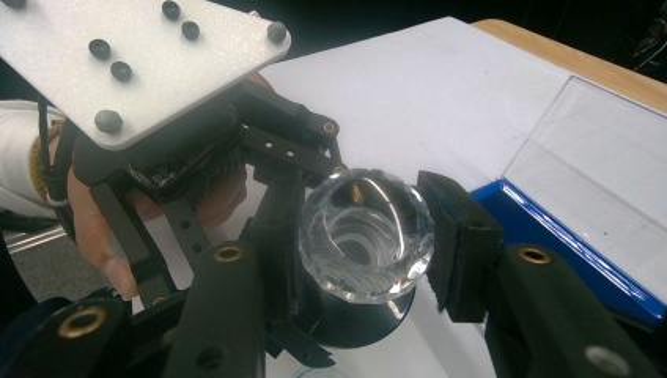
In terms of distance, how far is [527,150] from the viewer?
31.0cm

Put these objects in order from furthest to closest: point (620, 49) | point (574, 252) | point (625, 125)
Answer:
1. point (620, 49)
2. point (625, 125)
3. point (574, 252)

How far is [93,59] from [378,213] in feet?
0.263

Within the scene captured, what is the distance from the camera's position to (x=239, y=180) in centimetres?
18.6

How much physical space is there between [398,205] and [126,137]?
0.231 ft

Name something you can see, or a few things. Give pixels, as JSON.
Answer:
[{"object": "clear faceted handle", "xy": [365, 235]}]

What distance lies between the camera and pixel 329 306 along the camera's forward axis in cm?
10.1

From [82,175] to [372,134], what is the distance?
25.7 cm

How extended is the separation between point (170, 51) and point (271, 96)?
0.206 feet

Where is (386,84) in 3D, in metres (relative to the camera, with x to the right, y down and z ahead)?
(0.064, -0.124, 0.407)

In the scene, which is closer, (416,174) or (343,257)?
(343,257)

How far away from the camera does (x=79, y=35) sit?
0.082 meters

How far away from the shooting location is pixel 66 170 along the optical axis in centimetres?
16.9

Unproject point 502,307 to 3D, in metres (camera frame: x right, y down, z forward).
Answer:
(0.035, 0.024, 0.070)

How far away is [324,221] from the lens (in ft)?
0.289

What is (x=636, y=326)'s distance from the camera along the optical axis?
61 mm

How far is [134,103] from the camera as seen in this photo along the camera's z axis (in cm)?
8.6

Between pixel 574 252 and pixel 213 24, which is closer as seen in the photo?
pixel 213 24
